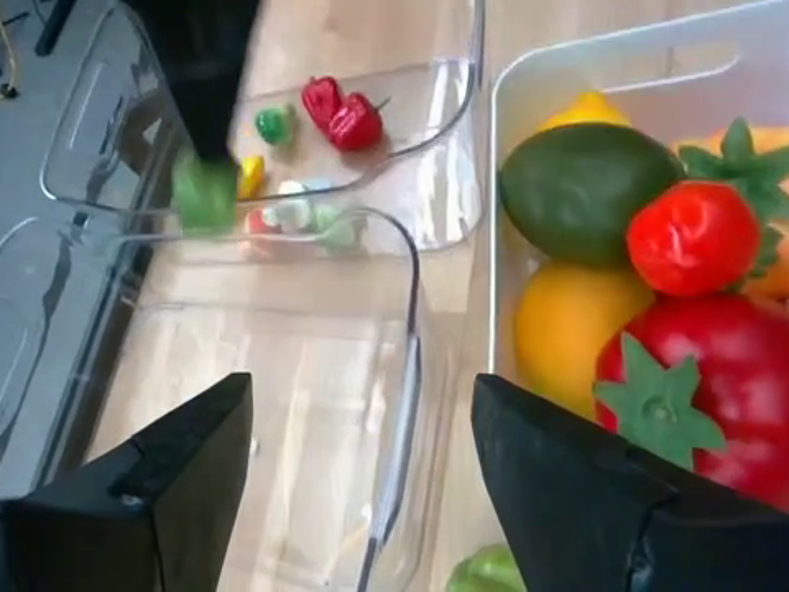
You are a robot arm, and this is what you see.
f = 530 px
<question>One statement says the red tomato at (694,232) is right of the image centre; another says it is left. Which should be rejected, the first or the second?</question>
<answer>the second</answer>
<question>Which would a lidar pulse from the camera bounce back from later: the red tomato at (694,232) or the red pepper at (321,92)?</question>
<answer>the red pepper</answer>
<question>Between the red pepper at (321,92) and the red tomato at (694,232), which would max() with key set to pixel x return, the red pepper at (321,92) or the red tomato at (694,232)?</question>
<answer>the red tomato</answer>
